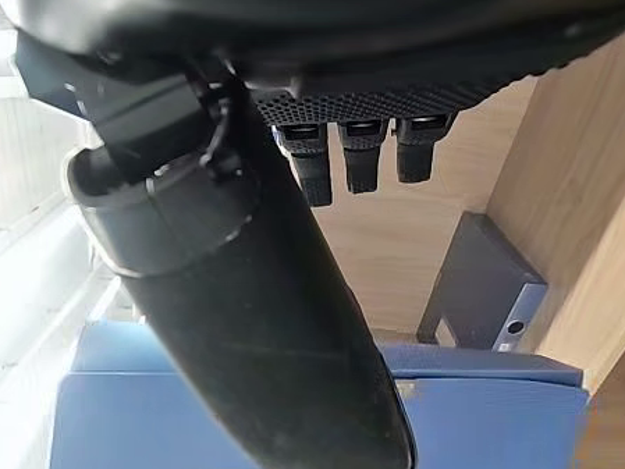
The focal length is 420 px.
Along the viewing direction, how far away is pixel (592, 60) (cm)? 49.0 cm, roughly.
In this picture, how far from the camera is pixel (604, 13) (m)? Its depth is about 0.054 m.
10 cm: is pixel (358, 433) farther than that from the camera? No
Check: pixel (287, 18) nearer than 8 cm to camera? Yes
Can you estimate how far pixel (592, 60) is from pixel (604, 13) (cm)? About 54.9 cm apart.
